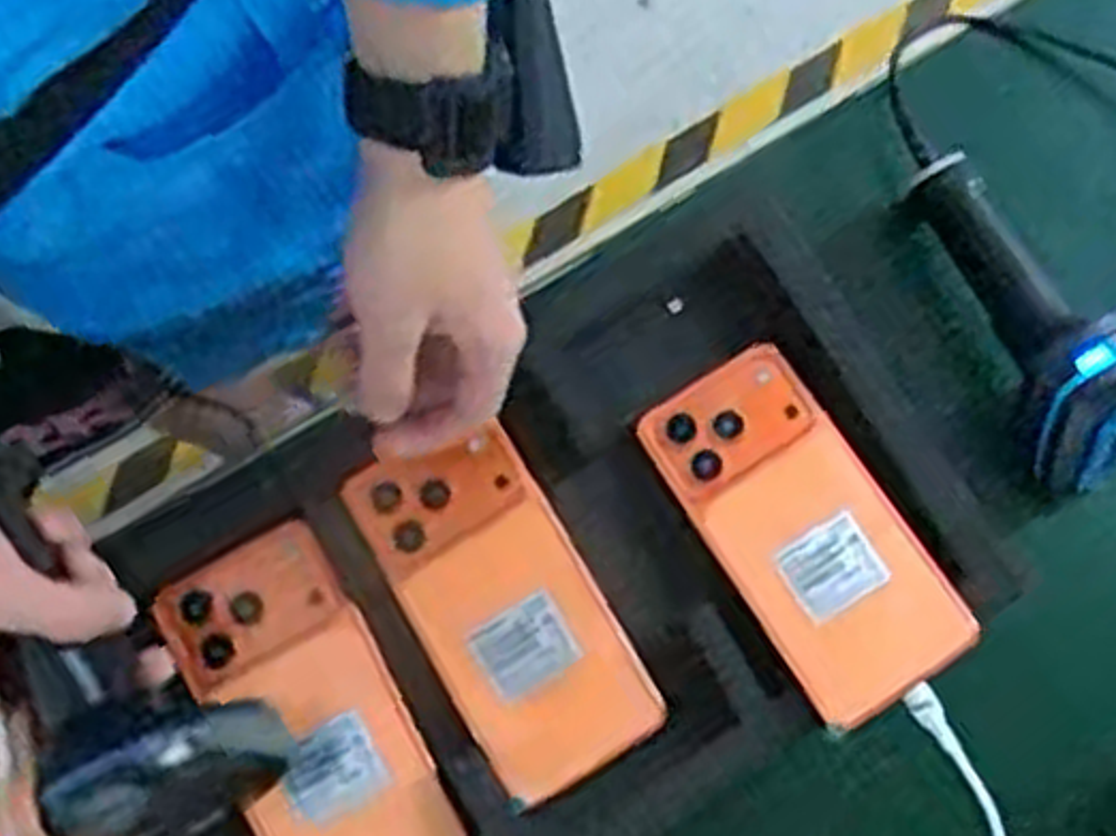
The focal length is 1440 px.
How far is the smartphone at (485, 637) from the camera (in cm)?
61.8
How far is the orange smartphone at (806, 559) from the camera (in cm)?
62.8
